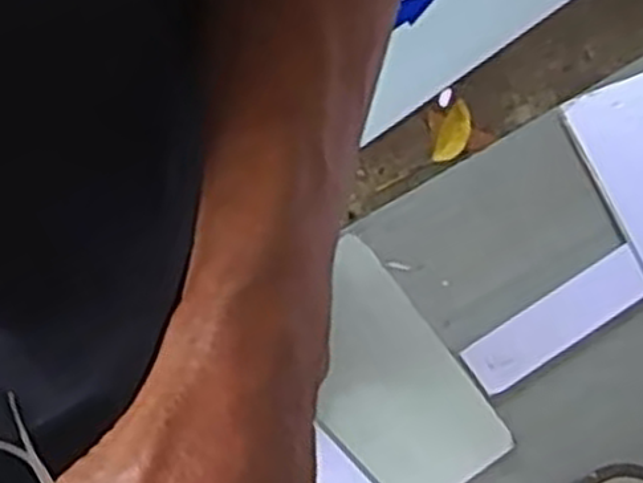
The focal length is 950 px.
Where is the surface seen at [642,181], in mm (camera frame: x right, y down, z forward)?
(171, -31, 522)

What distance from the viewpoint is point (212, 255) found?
24.7 cm

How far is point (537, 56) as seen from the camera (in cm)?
146.9

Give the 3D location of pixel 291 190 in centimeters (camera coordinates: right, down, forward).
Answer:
(-0.8, -1.3, 25.6)

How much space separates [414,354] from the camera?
0.489 metres

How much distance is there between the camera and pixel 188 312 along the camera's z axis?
0.787ft

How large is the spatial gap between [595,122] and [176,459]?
38.3cm

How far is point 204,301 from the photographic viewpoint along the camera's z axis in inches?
9.43

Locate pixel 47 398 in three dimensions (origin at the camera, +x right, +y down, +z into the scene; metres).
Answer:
(-0.093, 0.053, 0.317)

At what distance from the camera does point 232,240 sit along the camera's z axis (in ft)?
0.810

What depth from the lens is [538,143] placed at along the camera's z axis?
0.554m

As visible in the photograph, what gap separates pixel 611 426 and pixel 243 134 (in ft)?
0.945

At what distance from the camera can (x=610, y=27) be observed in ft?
4.893

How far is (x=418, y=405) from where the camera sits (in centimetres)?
48.1
